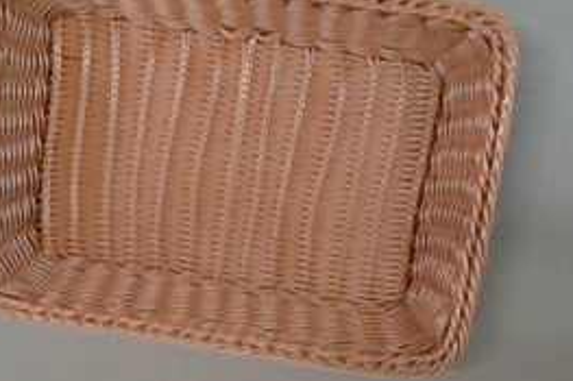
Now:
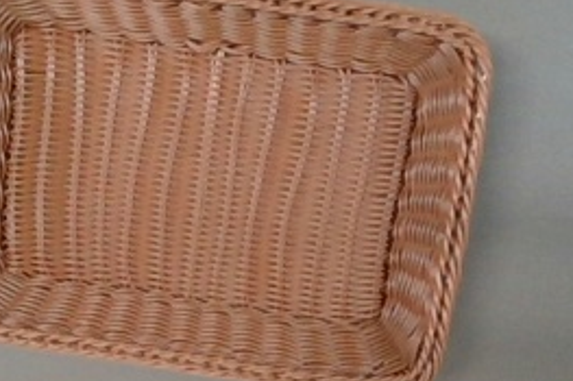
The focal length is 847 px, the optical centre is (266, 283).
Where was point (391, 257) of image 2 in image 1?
[417, 241]
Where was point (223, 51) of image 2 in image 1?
[255, 38]
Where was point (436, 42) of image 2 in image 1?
[465, 30]
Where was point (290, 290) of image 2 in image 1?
[318, 272]
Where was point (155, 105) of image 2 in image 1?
[188, 91]
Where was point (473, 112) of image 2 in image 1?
[500, 98]
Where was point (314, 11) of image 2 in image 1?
out of view
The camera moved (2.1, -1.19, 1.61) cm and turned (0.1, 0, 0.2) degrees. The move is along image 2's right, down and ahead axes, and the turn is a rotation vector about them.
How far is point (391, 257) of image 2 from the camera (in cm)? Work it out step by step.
In image 1: (417, 241)
Lens distortion: small
Corrected for the turn = (417, 241) rotated by (-0.1, 0, -0.2) degrees = (417, 242)
Disparity in x = 417 - 391 = 26 px
Pixels from centre = 417 - 266 = 151 px
Depth = (focal length · move right - pixels from centre · move ahead) / disparity = (847 · 2.1 - 151 · 1.61) / 26 = (1778.7 - 243.11) / 26 = 1535.59 / 26 = 59.1 cm
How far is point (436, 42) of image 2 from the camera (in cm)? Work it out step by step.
In image 1: (465, 30)
Lens distortion: small
Corrected for the turn = (465, 30) rotated by (-0.1, 0, -0.2) degrees = (464, 31)
Disparity in x = 464 - 436 = 28 px
Pixels from centre = 464 - 266 = 198 px
Depth = (focal length · move right - pixels from centre · move ahead) / disparity = (847 · 2.1 - 198 · 1.61) / 28 = (1778.7 - 318.78) / 28 = 1459.92 / 28 = 52.1 cm
